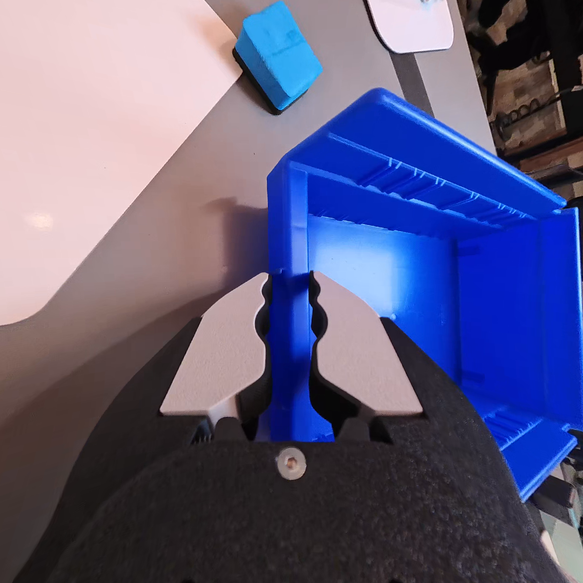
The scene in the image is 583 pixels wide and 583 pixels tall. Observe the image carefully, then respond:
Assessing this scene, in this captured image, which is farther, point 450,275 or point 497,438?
point 450,275

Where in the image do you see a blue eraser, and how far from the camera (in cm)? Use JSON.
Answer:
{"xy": [277, 59], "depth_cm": 16.7}

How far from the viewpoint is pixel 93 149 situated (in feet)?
0.43

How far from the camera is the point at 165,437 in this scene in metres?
0.06

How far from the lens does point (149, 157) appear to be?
14.6 centimetres

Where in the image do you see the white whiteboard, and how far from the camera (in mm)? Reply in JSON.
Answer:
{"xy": [94, 126], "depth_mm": 133}

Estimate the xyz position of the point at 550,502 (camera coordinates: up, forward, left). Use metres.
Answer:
(-0.405, 0.469, -0.497)

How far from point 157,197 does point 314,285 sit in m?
0.11

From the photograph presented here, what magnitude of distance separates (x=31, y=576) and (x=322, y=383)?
6.3cm

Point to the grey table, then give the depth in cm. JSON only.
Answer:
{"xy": [158, 252], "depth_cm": 14.7}

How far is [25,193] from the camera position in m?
0.12

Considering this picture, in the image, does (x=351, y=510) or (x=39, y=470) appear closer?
(x=351, y=510)

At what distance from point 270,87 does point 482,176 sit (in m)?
0.16

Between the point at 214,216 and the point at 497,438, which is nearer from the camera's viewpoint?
the point at 214,216

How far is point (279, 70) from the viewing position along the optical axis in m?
0.17

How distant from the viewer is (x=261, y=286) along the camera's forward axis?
113 mm

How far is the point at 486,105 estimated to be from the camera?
1921 millimetres

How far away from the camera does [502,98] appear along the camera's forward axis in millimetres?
2125

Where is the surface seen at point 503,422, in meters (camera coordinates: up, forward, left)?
(-0.124, 0.232, -0.201)

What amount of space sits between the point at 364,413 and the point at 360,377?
1.0 centimetres
